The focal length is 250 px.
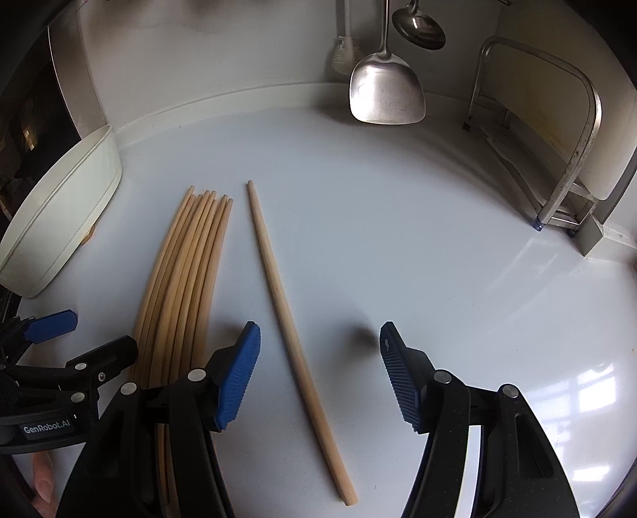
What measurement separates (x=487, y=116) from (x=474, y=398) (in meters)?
0.392

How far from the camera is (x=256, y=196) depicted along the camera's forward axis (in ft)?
0.625

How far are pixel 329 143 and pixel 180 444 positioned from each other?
268 millimetres

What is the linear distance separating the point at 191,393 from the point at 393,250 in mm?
140

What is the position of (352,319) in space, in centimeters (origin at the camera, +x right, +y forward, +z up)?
(1.8, 13.2, -2.6)

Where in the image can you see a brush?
[344, 55]

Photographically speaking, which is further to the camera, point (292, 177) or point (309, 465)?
point (292, 177)

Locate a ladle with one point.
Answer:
(418, 24)

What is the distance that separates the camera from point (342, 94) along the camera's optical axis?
286mm

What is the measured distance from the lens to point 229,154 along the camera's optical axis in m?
0.237

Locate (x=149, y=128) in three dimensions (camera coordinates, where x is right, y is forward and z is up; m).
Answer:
(-0.313, 0.314, 0.264)

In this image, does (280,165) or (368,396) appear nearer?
(368,396)

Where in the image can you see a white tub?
[59,215]

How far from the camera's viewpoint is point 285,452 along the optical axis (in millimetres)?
94

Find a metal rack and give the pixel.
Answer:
(557, 159)

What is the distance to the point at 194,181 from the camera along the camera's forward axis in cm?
21.4

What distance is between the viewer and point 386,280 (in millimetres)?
144

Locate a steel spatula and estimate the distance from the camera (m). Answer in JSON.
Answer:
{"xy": [386, 92], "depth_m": 0.220}

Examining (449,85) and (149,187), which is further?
(449,85)

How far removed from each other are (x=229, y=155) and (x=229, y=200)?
0.301 ft

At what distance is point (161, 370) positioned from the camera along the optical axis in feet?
0.356

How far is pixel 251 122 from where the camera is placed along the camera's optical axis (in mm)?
286
